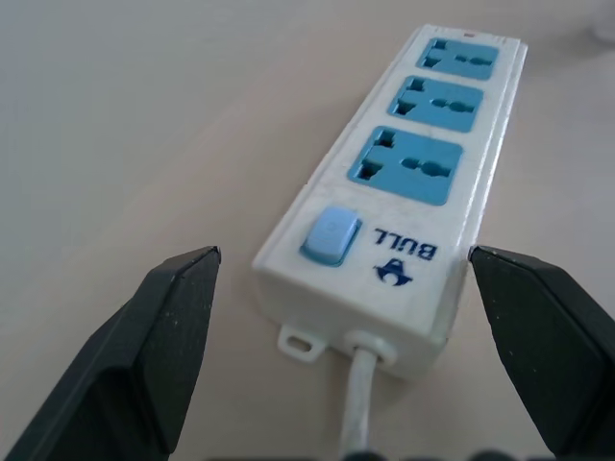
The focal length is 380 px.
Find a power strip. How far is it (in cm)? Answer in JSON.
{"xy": [361, 264], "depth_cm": 10.6}
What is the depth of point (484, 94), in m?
0.15
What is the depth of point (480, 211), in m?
0.12
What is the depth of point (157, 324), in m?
0.07
